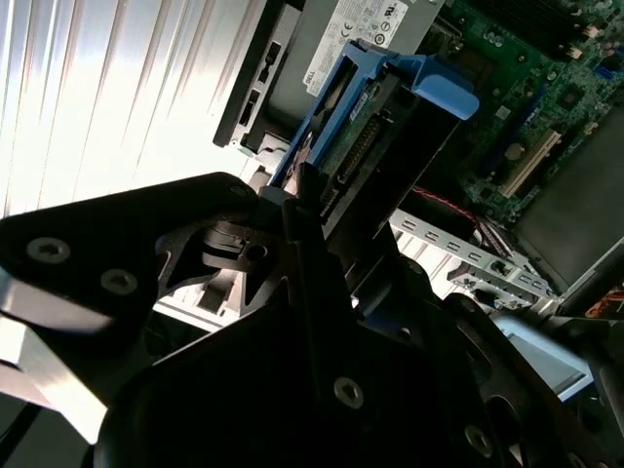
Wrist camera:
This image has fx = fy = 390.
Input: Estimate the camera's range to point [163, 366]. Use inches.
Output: 2.5 in
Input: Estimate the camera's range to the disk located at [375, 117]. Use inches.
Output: 5.1 in
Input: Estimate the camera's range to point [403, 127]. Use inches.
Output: 4.8 in
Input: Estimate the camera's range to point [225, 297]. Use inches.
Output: 21.8 in
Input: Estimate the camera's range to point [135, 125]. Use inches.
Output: 17.7 in
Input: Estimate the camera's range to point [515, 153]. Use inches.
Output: 16.9 in
